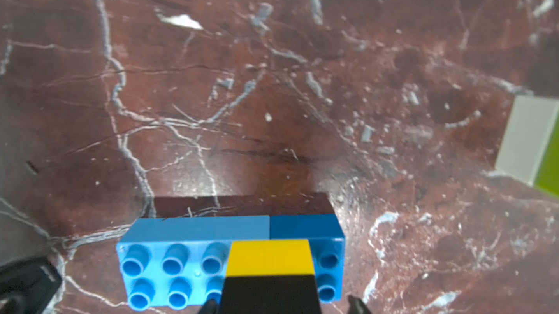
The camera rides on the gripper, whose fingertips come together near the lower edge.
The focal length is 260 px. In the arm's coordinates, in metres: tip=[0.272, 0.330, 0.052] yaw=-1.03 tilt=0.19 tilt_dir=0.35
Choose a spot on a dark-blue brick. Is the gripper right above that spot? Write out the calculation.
Dark-blue brick: at (304, 225)
Spot straight below the gripper: (284, 311)
Offset right in the picture ≈ 0.010 m
Offset up in the picture ≈ 0.017 m
Picture right, in the arm's axes = (cos(yaw), sin(yaw)) = (cos(-1.03), sin(-1.03)) = (0.515, -0.857)
Picture up, in the arm's axes = (-sin(yaw), cos(yaw)) = (0.857, 0.515)
Move = offset right * picture right + offset up * picture up = 0.010 * (0.515, -0.857) + 0.017 * (0.857, 0.515) = (0.020, 0.000) m
Target = tip + move = (0.272, 0.330) + (0.020, 0.000) = (0.292, 0.330) m
Length of the move = sqrt(0.020^2 + 0.000^2) = 0.02000 m
Lined up (within 0.02 m)? 0.02000 >= 0.02, so no
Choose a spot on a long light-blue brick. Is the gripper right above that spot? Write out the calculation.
Long light-blue brick: at (176, 251)
Spot straight below the gripper: (284, 311)
Offset right in the picture ≈ -0.043 m
Offset up in the picture ≈ 0.012 m
Picture right, in the arm's axes = (cos(yaw), sin(yaw)) = (cos(-1.03), sin(-1.03)) = (0.515, -0.857)
Picture up, in the arm's axes = (-sin(yaw), cos(yaw)) = (0.857, 0.515)
Move = offset right * picture right + offset up * picture up = -0.043 * (0.515, -0.857) + 0.012 * (0.857, 0.515) = (-0.012, 0.043) m
Target = tip + move = (0.272, 0.330) + (-0.012, 0.043) = (0.260, 0.373) m
Length of the move = sqrt((-0.012)^2 + 0.043^2) = 0.045 m
Lined up (within 0.02 m)? 0.045 >= 0.02, so no
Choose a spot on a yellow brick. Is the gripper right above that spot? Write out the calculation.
Yellow brick: at (268, 257)
Spot straight below the gripper: (284, 311)
Offset right in the picture ≈ -0.005 m
Offset up in the picture ≈ 0.021 m
Picture right, in the arm's axes = (cos(yaw), sin(yaw)) = (cos(-1.03), sin(-1.03)) = (0.515, -0.857)
Picture up, in the arm's axes = (-sin(yaw), cos(yaw)) = (0.857, 0.515)
Move = offset right * picture right + offset up * picture up = -0.005 * (0.515, -0.857) + 0.021 * (0.857, 0.515) = (0.015, 0.015) m
Target = tip + move = (0.272, 0.330) + (0.015, 0.015) = (0.287, 0.345) m
Length of the move = sqrt(0.015^2 + 0.015^2) = 0.021 m
Lined up (within 0.02 m)? 0.021 >= 0.02, so no
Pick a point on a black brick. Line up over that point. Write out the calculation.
Black brick: at (270, 302)
Spot straight below the gripper: (284, 311)
Offset right in the picture ≈ -0.004 m
Offset up in the picture ≈ 0.018 m
Picture right, in the arm's axes = (cos(yaw), sin(yaw)) = (cos(-1.03), sin(-1.03)) = (0.515, -0.857)
Picture up, in the arm's axes = (-sin(yaw), cos(yaw)) = (0.857, 0.515)
Move = offset right * picture right + offset up * picture up = -0.004 * (0.515, -0.857) + 0.018 * (0.857, 0.515) = (0.013, 0.013) m
Target = tip + move = (0.272, 0.330) + (0.013, 0.013) = (0.285, 0.343) m
Length of the move = sqrt(0.013^2 + 0.013^2) = 0.018 m
Lined up before moving (within 0.02 m)? 0.018 < 0.02, so yes
